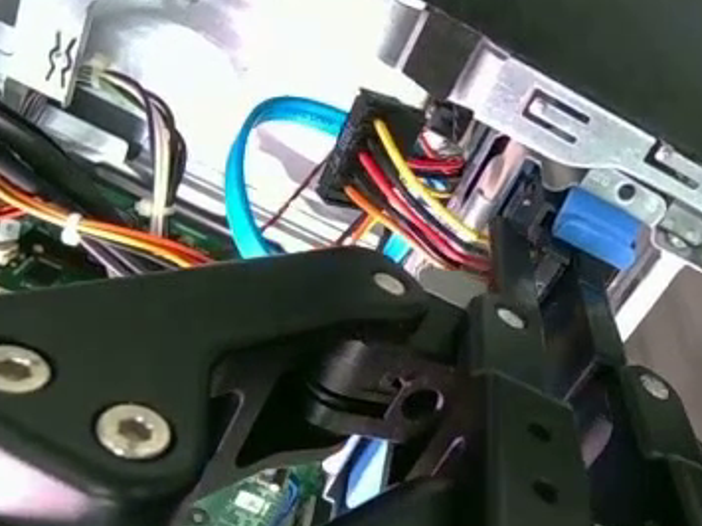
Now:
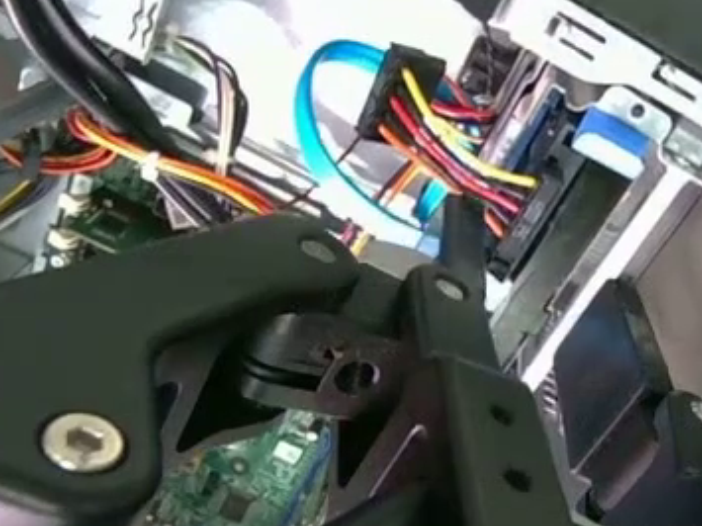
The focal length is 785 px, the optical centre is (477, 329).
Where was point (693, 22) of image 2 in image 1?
[694, 102]
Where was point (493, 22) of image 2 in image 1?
[453, 98]
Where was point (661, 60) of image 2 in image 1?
[656, 142]
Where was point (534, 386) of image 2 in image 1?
hidden
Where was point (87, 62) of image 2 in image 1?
out of view
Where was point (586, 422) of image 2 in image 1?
out of view
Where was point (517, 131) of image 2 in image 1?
[485, 208]
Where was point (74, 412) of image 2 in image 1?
on the gripper
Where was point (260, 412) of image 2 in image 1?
on the gripper
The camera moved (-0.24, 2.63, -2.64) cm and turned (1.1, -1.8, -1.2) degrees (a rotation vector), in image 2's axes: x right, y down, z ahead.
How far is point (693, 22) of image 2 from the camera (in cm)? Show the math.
Match in image 1: (694, 102)
Lens distortion: small
With the camera's turn undone = (694, 102) rotated by (-1.1, 1.8, 1.2) degrees = (724, 121)
Parallax in y = 121 − 22 = 99 px
Pixels from centre = 121 − 329 = -208 px
Depth = (focal length × move down − pixels from centre × move ahead) ÷ parallax = (785 × 2.63 − (-208) × (-2.64)) ÷ 99 = (2064.55 − 549.12) ÷ 99 = 1515.43 ÷ 99 = 15.3 cm
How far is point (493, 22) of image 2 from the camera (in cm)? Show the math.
Match in image 1: (453, 98)
Lens distortion: small
With the camera's turn undone = (453, 98) rotated by (-1.1, 1.8, 1.2) degrees = (482, 114)
Parallax in y = 114 − 22 = 92 px
Pixels from centre = 114 − 329 = -215 px
Depth = (focal length × move down − pixels from centre × move ahead) ÷ parallax = (785 × 2.63 − (-215) × (-2.64)) ÷ 92 = (2064.55 − 567.6) ÷ 92 = 1496.95 ÷ 92 = 16.3 cm
